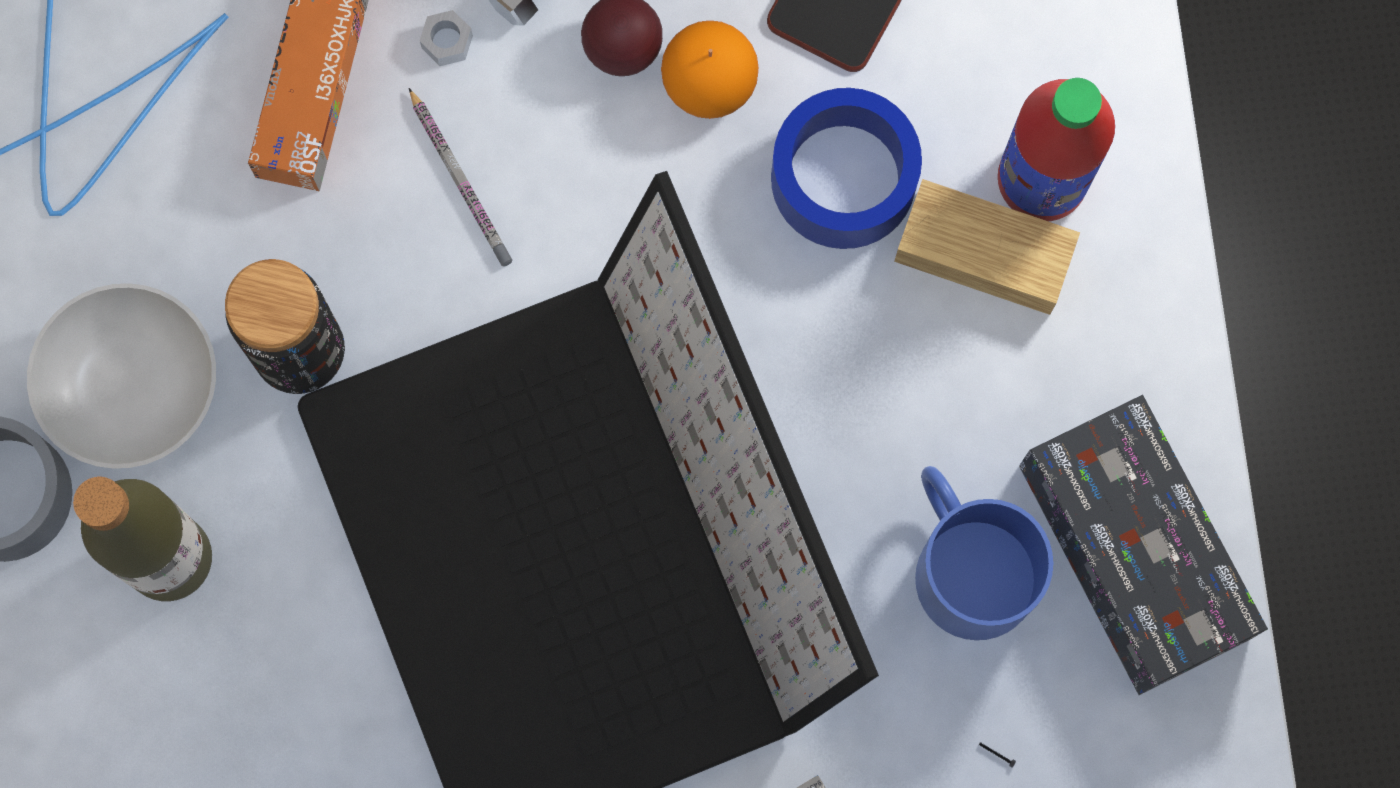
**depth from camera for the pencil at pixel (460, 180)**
~1.95 m

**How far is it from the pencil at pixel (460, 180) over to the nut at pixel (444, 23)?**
~0.11 m

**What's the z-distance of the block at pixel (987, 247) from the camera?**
~1.91 m

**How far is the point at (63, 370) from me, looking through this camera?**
~1.92 m

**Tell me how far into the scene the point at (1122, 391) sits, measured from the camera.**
~1.93 m

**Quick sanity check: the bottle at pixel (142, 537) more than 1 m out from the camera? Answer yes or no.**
yes

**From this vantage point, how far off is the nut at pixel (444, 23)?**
~1.97 m

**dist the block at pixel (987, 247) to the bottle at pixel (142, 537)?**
~0.60 m

